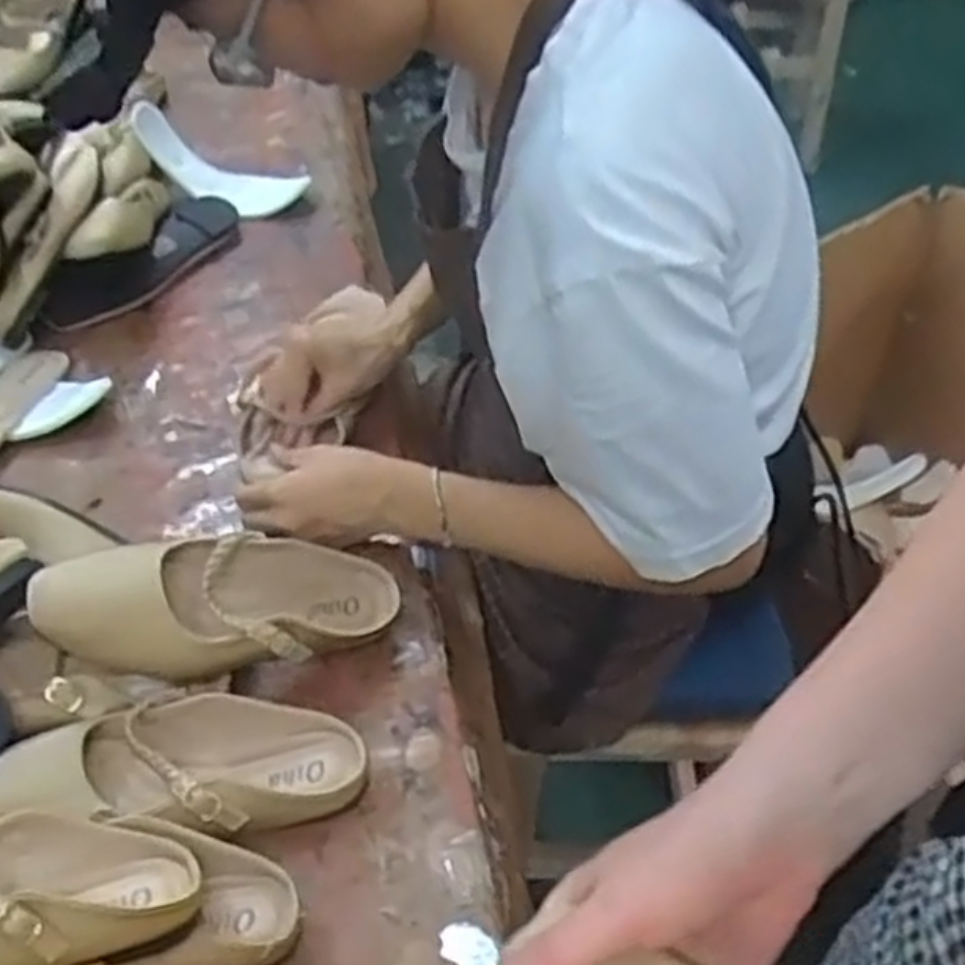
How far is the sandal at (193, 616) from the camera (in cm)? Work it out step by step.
Endpoints: (32, 625), (399, 586)
Actual size: about 22.8 cm
Apparent size = sqrt((399 - 32)^2 + (625 - 586)^2) = 369 px
Focal length: about 1110 px
Depth = focal length * actual size / apparent size = 1110 * 22.8 / 369 = 68.6 cm
